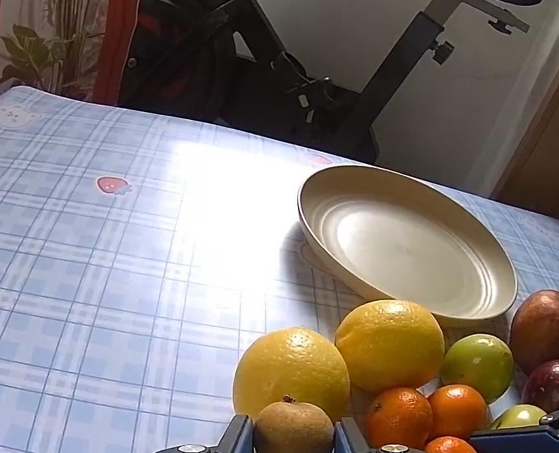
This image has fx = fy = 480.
- Now find how far the small brown fruit at column 293, row 436 is from the green apple at column 478, row 358. In centimetres, please. Just the number.
= 17.1
- How far back from the lens is the dark mangosteen at column 558, row 384 (centimetres)? Just the number.
= 24.5
- The spot at column 279, row 58 or the empty plate at column 405, row 243: which one is farther away from the camera?
= spot at column 279, row 58
- What depth does the camera see the spot at column 332, row 387 at (centimetres)? Just the number.
= 18.8
- Let me know the depth of the green apple at column 478, row 358. In centimetres, please. Just the number.
= 25.6
